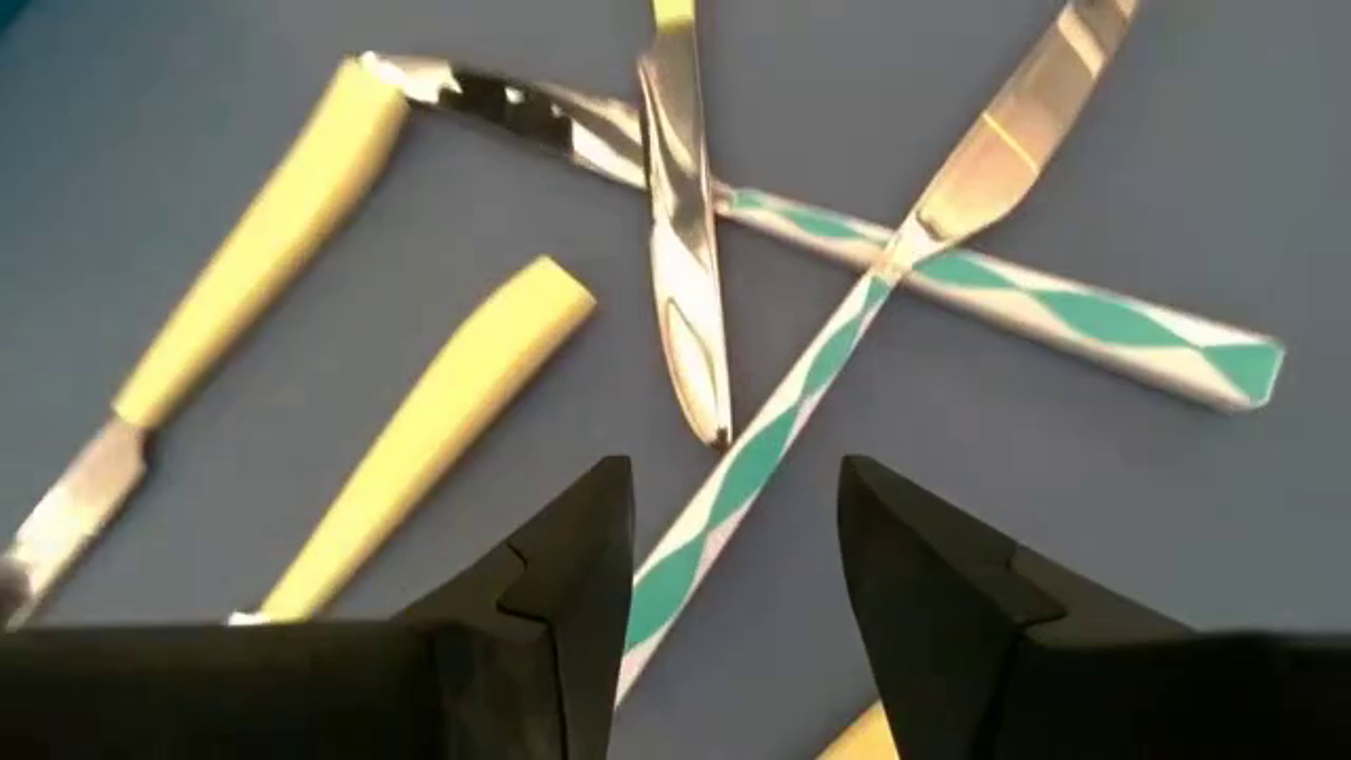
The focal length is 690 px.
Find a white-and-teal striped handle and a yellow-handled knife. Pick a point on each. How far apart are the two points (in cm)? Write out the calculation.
White-and-teal striped handle: at (1208, 359), depth ≈ 14.6 cm
Yellow-handled knife: at (533, 313), depth ≈ 16.3 cm
Difference across the image ≈ 14.8 cm
Depth difference = 16.3 − 14.6 = 1.7 cm
Distance = √(difference across the image² + depth difference²) = √(14.8² + 1.7²) = 14.9 cm
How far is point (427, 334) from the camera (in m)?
0.177
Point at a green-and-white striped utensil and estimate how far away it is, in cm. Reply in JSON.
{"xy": [986, 176], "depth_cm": 15.8}
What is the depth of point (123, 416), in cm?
17.9
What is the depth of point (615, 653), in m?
0.085
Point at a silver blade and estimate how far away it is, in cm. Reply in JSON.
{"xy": [72, 514], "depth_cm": 18.1}
